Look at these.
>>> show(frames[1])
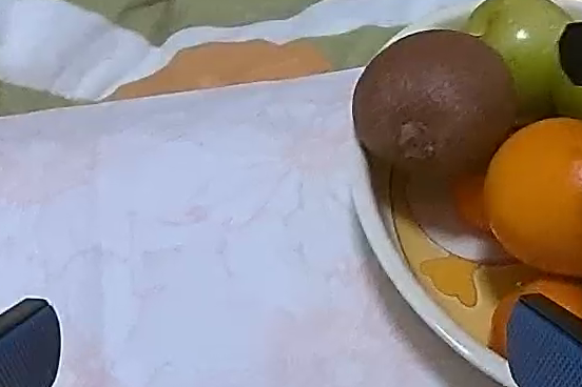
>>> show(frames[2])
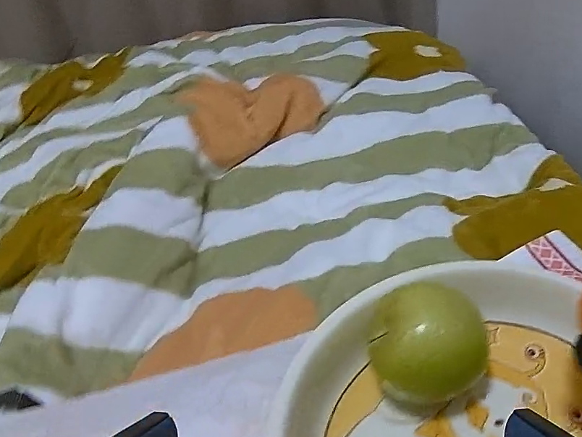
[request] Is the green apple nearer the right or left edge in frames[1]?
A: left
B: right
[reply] B
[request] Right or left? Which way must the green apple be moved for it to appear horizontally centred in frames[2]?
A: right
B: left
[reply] B
